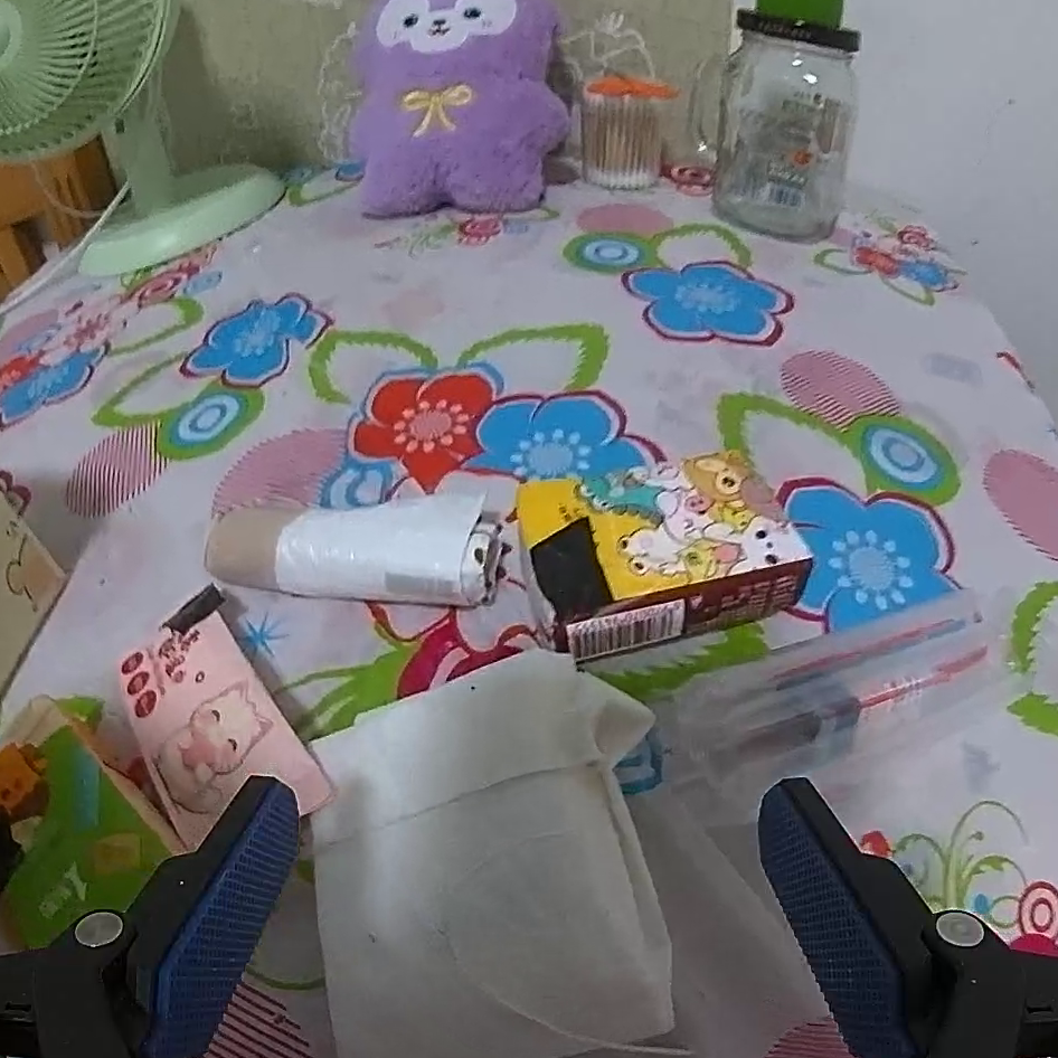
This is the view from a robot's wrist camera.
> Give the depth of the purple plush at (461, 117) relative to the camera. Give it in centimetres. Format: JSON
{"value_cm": 33.4}
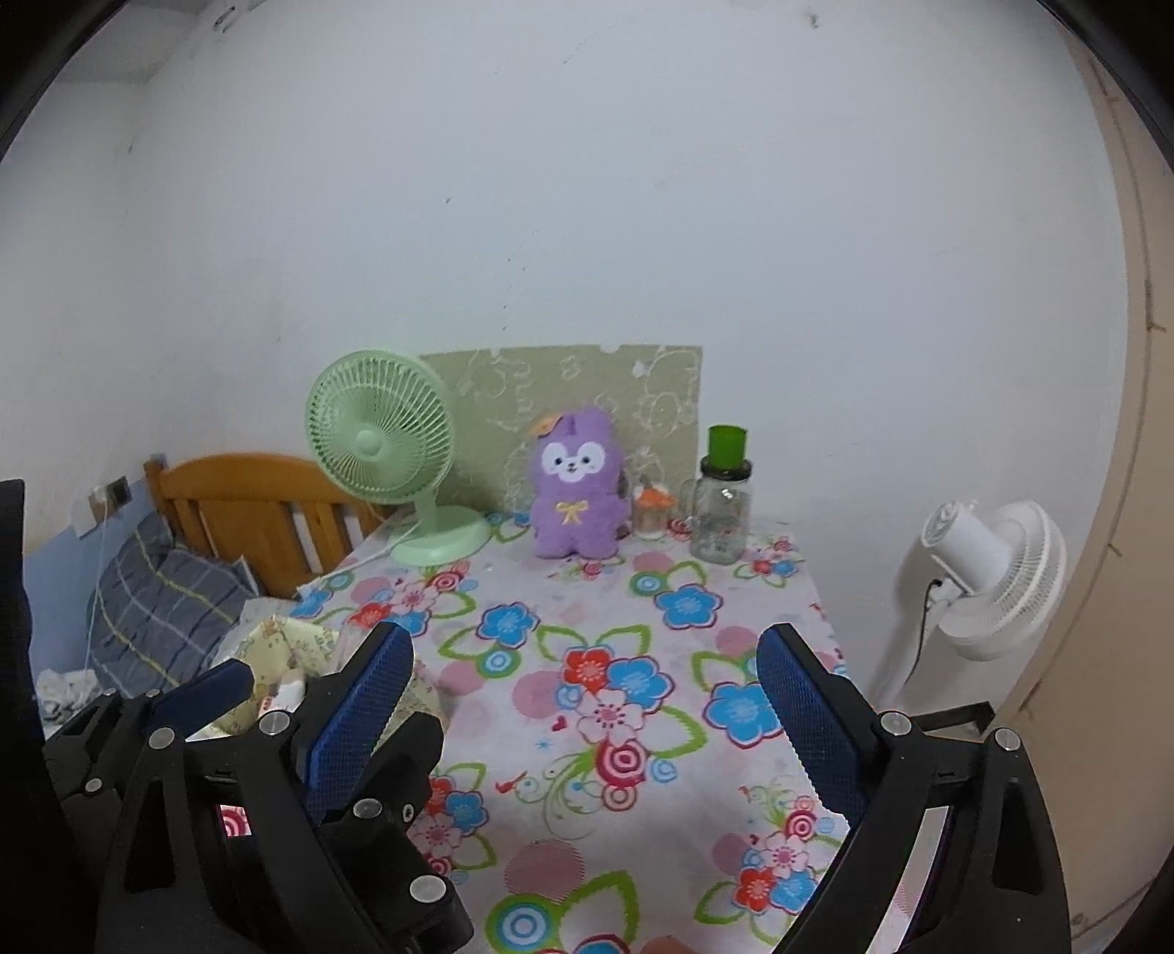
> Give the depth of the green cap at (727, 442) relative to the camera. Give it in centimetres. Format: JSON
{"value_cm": 55.6}
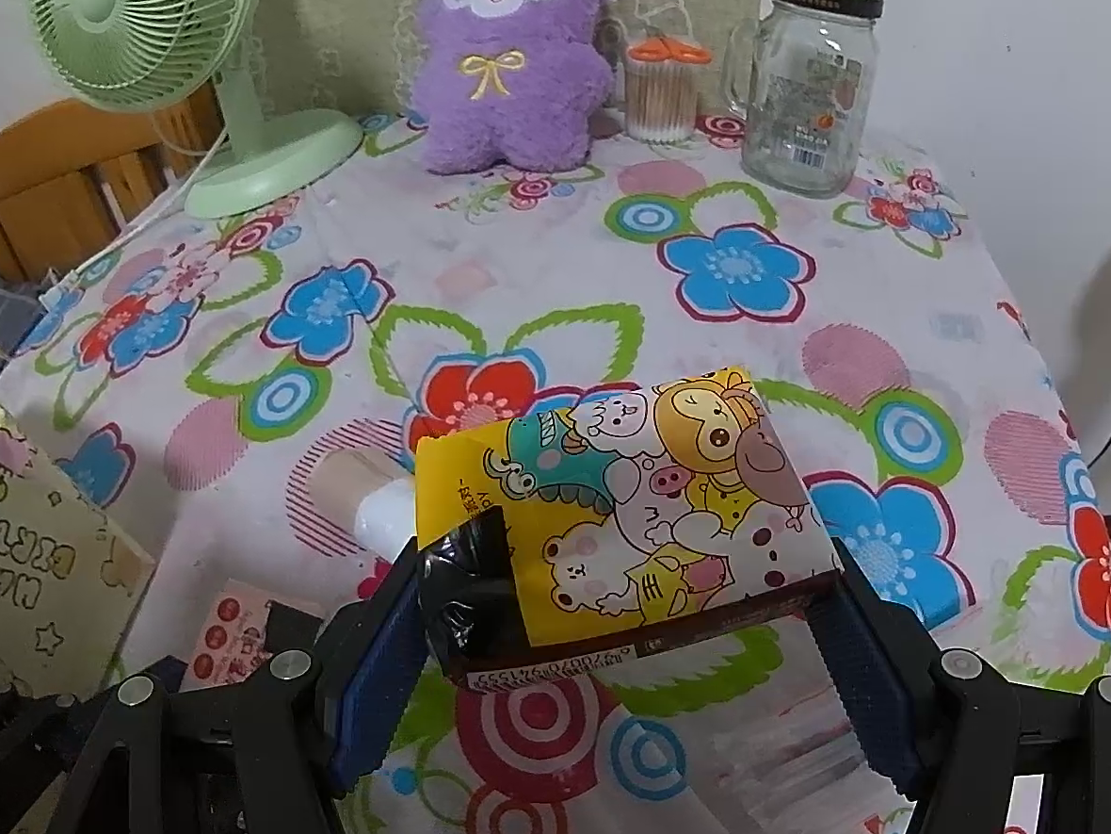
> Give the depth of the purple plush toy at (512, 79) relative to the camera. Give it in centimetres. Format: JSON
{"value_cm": 33.1}
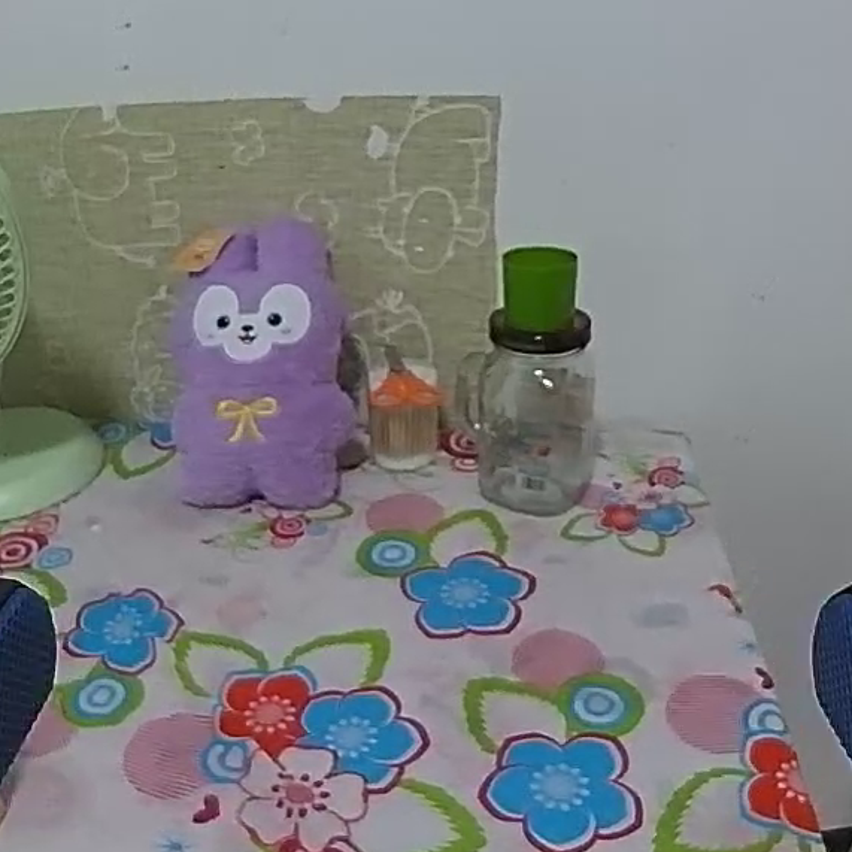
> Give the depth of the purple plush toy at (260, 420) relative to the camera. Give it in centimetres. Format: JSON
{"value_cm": 65.8}
